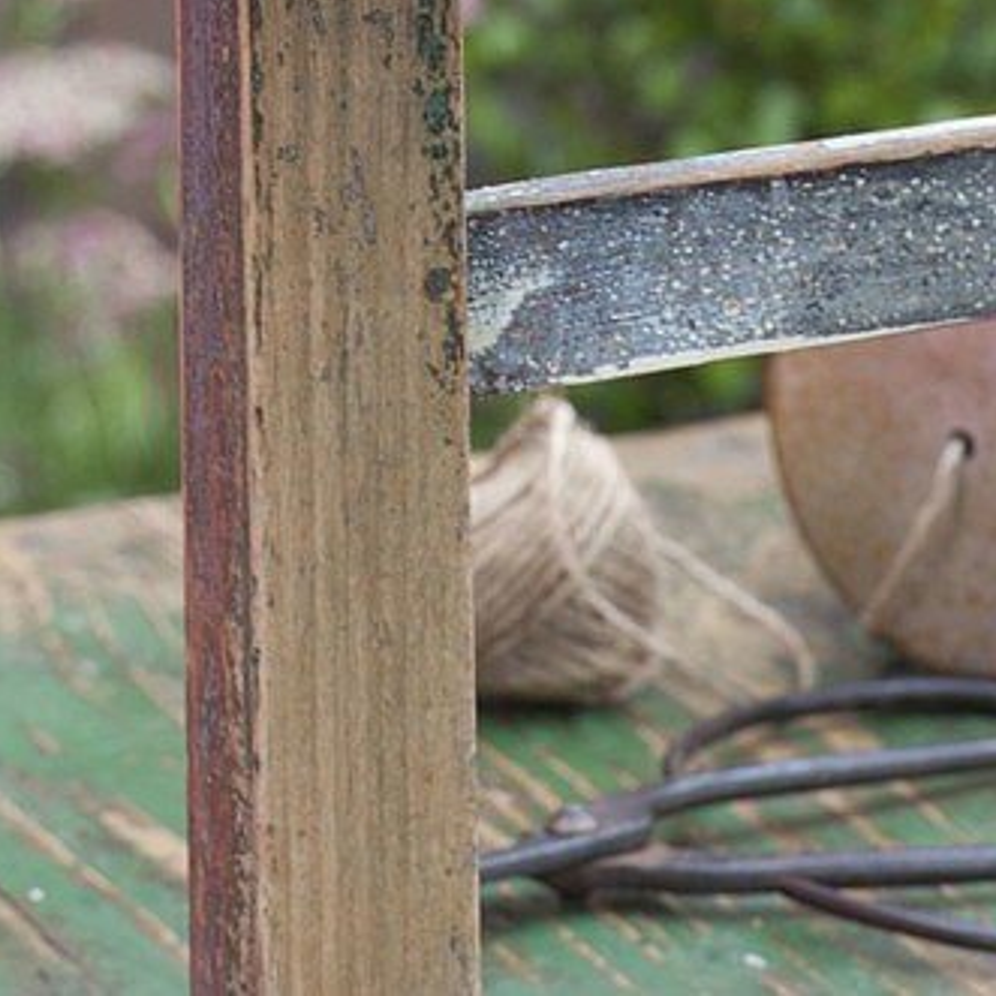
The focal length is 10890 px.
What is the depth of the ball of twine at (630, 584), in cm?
210.0
